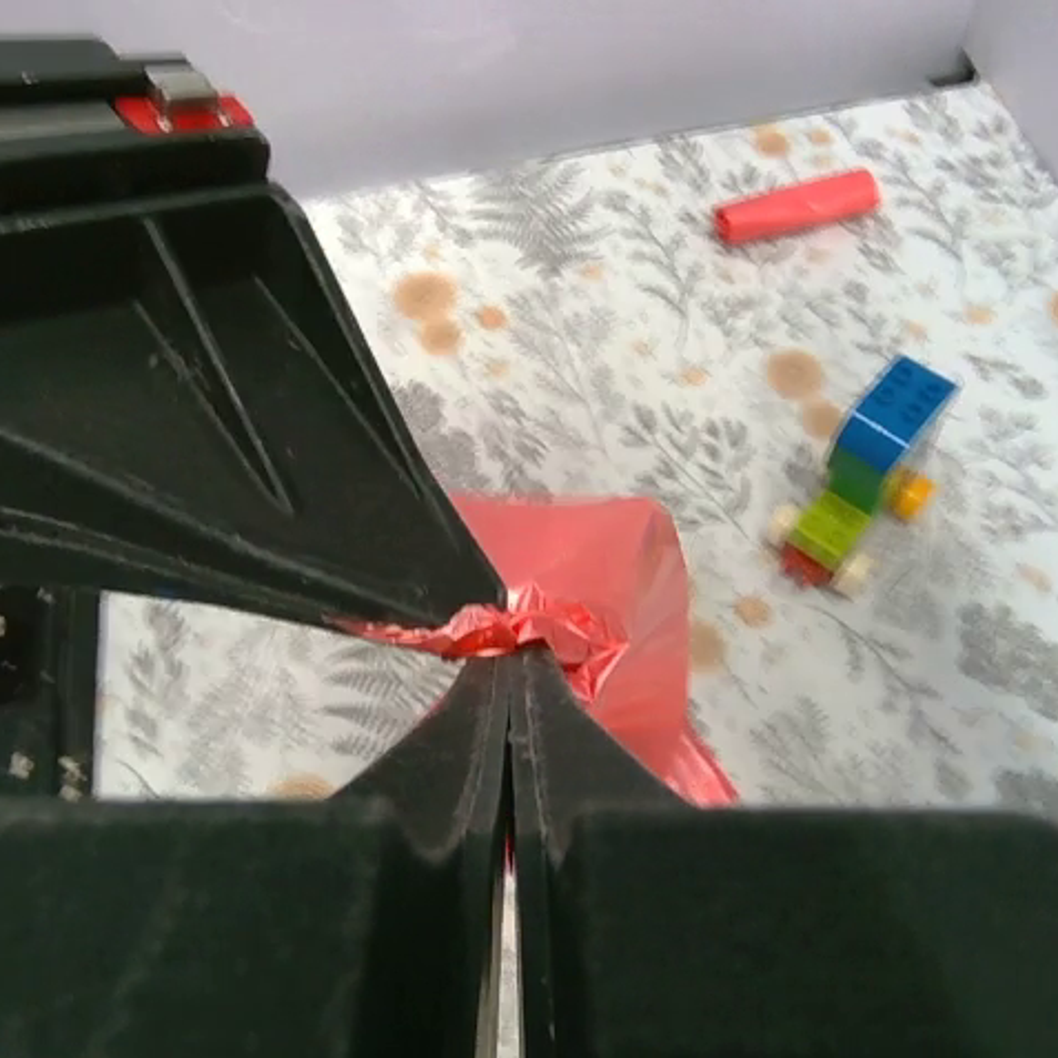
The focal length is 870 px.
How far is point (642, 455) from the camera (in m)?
0.557
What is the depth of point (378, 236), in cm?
66.1
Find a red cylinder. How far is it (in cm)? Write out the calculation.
Location: (808, 205)
Edges: (714, 228), (876, 187)
Span in pixels = sqrt((876 - 714)**2 + (228 - 187)**2) = 167 px
True span ~ 12.1 cm
Depth = focal length * true span / span in pixels = 870 * 12.1 / 167 = 63.0 cm
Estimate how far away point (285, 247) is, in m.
0.142
